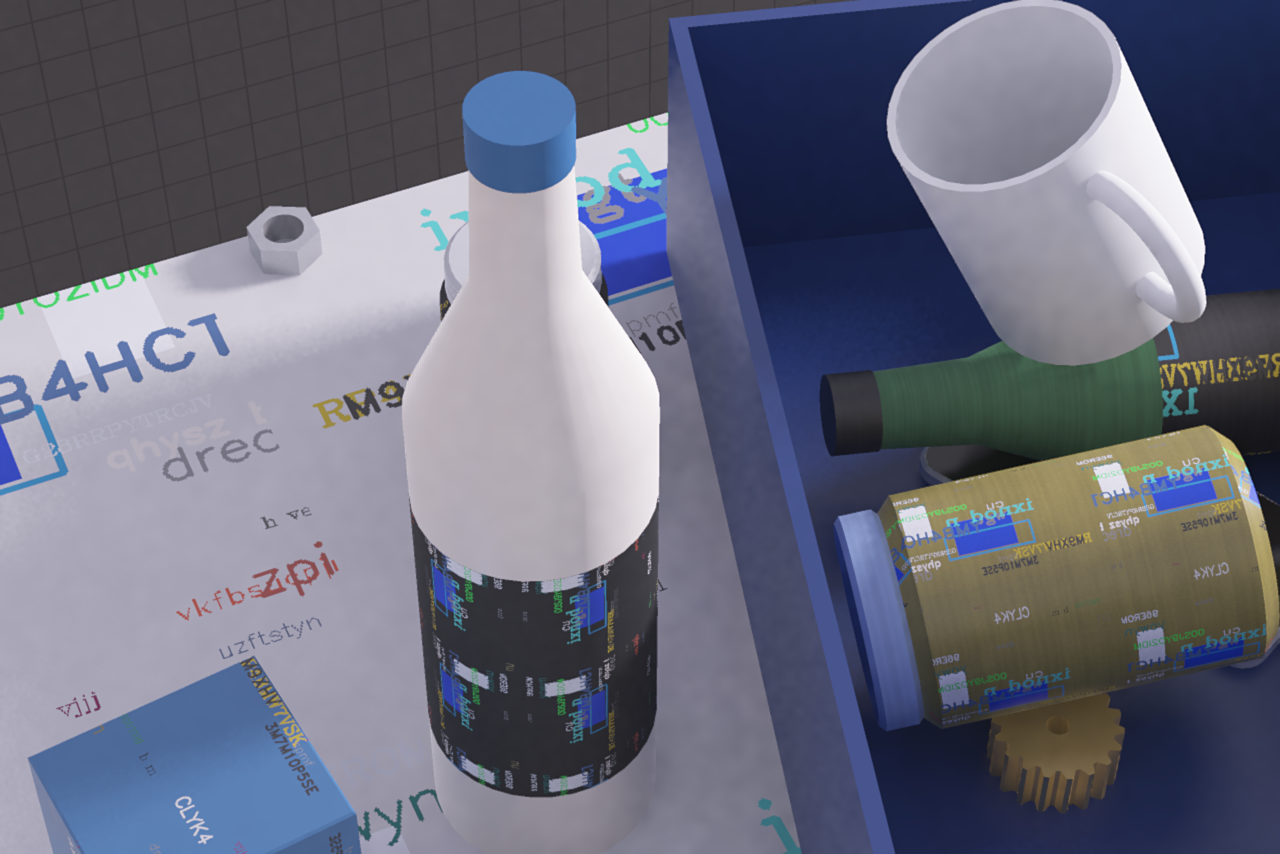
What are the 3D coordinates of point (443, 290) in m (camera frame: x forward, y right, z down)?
(1.003, -0.070, -0.049)

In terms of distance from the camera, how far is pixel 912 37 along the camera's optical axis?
107.1 cm

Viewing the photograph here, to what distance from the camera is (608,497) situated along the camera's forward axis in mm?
816

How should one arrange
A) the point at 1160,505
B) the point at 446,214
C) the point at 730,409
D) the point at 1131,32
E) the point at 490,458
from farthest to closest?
the point at 446,214 > the point at 1131,32 > the point at 730,409 > the point at 1160,505 > the point at 490,458

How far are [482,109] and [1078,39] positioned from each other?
0.981ft

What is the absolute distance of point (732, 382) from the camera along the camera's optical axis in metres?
0.99

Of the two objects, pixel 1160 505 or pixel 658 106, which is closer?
pixel 1160 505

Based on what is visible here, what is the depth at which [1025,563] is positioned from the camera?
0.91 metres

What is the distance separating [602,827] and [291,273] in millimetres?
305

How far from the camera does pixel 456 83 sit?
1.39 metres

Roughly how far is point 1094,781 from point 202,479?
350 millimetres

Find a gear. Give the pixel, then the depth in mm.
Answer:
(1057, 752), 946 mm

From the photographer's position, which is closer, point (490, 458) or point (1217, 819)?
point (490, 458)

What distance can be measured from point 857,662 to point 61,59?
19.97 inches

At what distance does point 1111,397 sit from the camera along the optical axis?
1.00 m

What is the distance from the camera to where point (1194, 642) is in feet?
2.99

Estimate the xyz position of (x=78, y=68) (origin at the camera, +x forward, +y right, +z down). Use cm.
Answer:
(128.6, -25.6, -16.4)

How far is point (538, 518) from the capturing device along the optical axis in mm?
811

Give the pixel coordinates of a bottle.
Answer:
(1076, 400)
